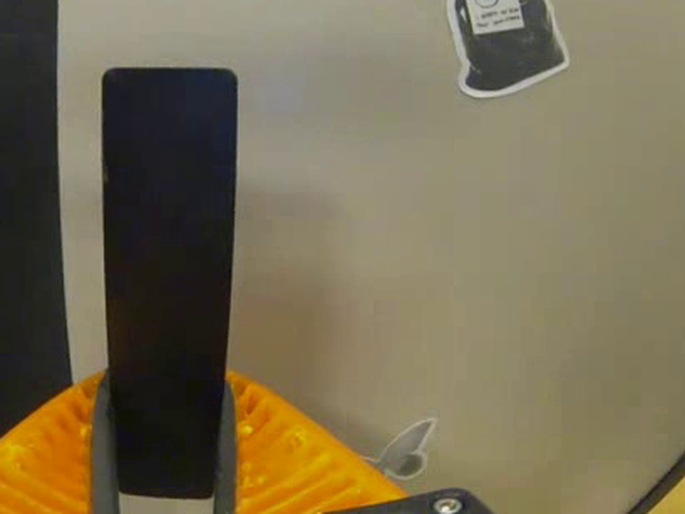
Input: quick check: the spot at x=19, y=82 or the spot at x=535, y=158 closer to cam?
Output: The spot at x=535, y=158.
Input: What's the camera's distance to the spot at x=515, y=265?
Output: Approximately 16.3 cm.
Input: Compute the depth of the spot at x=494, y=190 in camera coordinates.
Output: Approximately 15.7 cm.
